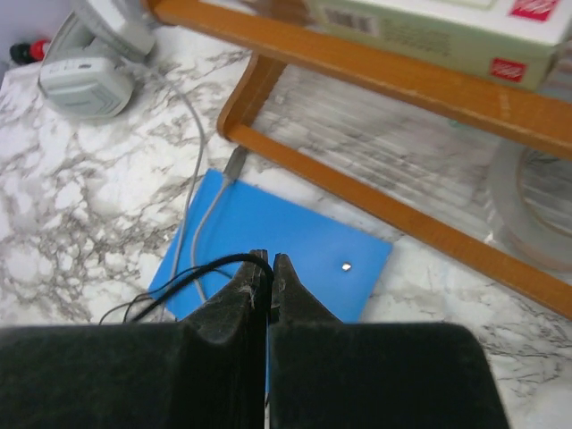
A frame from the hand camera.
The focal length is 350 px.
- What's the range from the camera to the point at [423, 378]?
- 30 millimetres
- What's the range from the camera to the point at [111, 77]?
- 421 millimetres
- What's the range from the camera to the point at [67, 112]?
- 469 millimetres
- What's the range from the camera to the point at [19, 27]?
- 590 millimetres
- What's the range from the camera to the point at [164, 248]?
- 407 millimetres
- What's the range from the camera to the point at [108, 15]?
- 414 millimetres
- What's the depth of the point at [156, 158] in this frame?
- 444 millimetres
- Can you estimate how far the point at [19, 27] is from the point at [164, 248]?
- 512 millimetres
